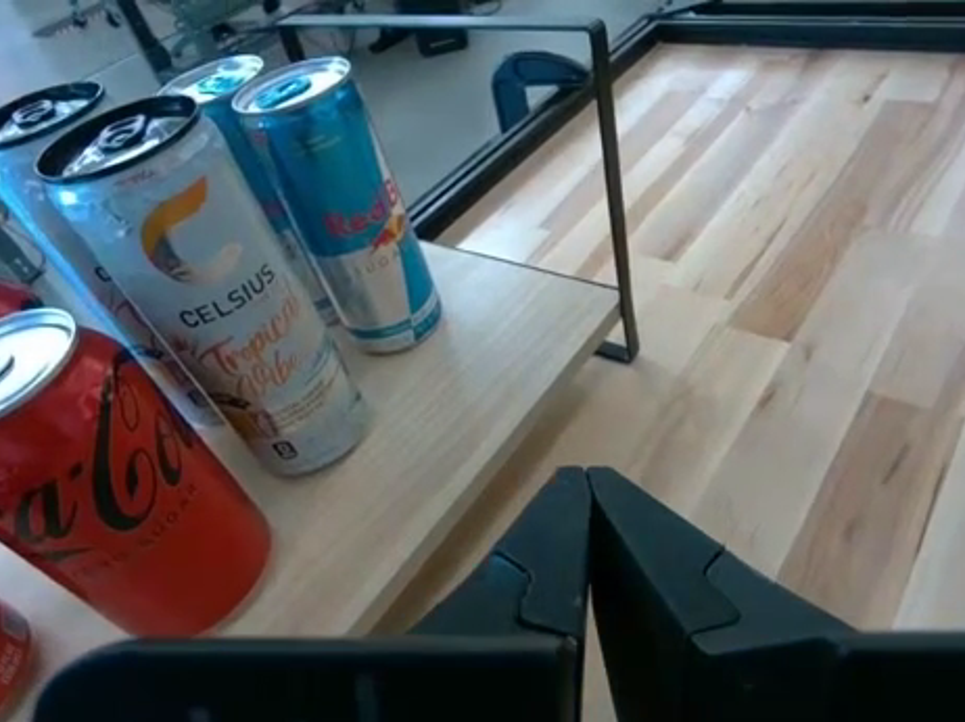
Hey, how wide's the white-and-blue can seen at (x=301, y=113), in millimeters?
about 46 millimeters
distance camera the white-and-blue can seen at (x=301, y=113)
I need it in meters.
about 0.270 meters
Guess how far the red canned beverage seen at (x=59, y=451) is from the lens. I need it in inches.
about 7.5 inches
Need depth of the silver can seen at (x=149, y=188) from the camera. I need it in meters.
about 0.207 meters
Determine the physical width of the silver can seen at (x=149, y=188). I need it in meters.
about 0.051 meters
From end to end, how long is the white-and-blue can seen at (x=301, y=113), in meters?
about 0.138 meters
